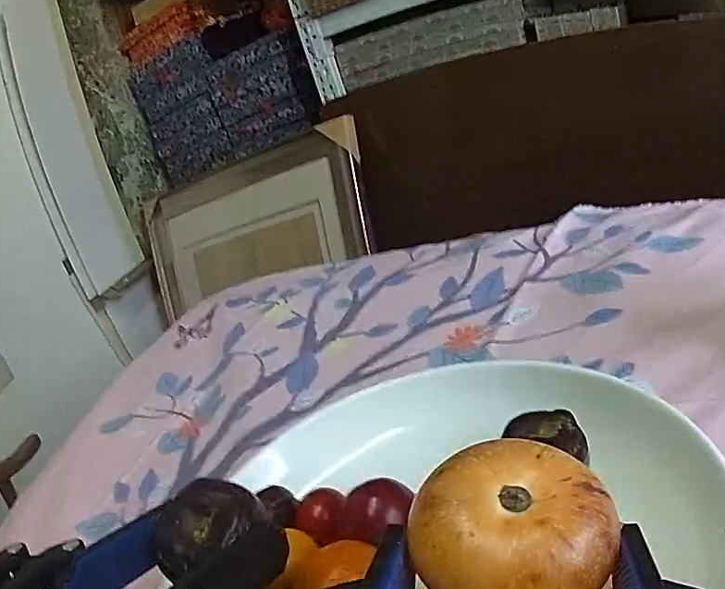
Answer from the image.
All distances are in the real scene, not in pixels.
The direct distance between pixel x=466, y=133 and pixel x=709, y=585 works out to 98.6cm.
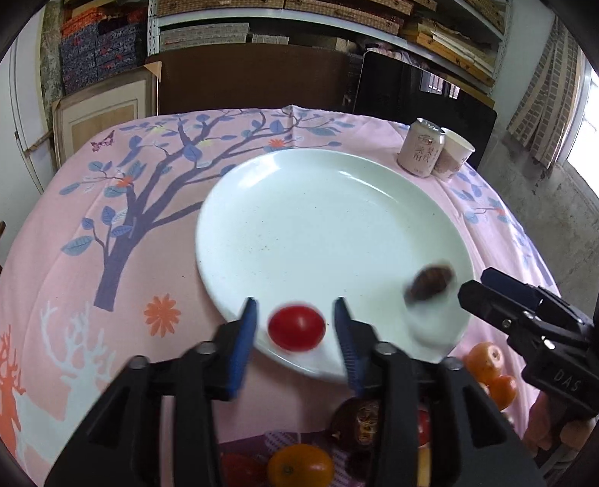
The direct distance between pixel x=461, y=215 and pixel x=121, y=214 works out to 45.3cm.
